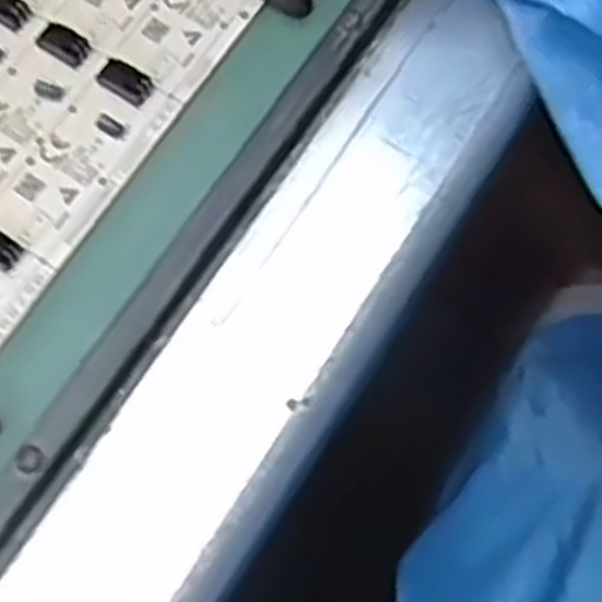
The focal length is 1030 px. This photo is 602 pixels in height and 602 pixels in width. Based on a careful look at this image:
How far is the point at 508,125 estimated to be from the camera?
0.303m

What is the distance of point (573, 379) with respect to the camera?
22.74 inches

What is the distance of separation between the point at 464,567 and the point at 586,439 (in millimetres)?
89

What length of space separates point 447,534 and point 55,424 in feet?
1.091

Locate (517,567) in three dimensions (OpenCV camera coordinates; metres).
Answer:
(0.100, 0.123, 0.502)

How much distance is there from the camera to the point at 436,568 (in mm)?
546

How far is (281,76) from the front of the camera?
0.311 metres

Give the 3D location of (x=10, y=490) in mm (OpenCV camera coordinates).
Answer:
(-77, 50, 269)

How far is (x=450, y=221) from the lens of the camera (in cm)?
29.2

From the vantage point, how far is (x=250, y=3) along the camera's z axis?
0.321 metres

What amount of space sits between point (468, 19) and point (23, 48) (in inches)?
5.43

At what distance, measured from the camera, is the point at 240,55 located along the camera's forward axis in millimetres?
318

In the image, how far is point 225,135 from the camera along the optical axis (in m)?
0.307

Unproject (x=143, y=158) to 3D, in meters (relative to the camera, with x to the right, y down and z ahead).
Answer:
(-0.048, -0.044, 0.308)

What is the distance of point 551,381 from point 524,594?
13.5 centimetres

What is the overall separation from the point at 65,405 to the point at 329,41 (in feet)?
0.441

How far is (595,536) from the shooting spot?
49.5 cm
